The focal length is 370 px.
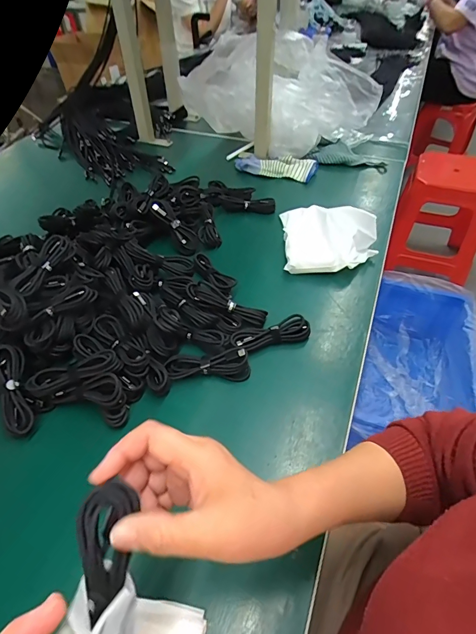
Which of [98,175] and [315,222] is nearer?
[315,222]

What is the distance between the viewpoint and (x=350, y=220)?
633 mm

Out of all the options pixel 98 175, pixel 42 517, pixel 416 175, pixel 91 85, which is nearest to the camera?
pixel 42 517

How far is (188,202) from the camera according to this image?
0.724m

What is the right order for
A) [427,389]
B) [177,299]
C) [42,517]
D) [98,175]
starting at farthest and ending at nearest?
[427,389] > [98,175] > [177,299] > [42,517]

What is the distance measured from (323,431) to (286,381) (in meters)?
0.083

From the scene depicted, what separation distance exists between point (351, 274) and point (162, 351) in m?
0.349

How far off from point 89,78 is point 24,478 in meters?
1.073

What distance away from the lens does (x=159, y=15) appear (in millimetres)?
897

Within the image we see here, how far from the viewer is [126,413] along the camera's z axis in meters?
0.444

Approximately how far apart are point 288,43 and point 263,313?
655 mm

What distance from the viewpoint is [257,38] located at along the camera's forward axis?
72.2cm

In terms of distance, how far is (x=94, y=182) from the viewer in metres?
0.856

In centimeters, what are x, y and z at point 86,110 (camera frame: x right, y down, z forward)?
(-43.4, -59.1, 104.8)

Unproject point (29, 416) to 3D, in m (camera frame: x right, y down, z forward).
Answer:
(-0.248, 0.119, 0.437)

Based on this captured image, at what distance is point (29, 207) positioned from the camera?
818 mm

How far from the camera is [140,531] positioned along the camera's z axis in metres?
0.213

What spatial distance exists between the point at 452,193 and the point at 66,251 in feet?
5.319

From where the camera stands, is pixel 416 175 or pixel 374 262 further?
pixel 416 175

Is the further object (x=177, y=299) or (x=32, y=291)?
(x=177, y=299)

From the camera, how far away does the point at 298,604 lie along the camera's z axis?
12.86 inches

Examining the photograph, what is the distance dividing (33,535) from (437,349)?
1432 millimetres

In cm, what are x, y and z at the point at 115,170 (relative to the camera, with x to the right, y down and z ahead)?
(-28.9, -34.6, 86.6)
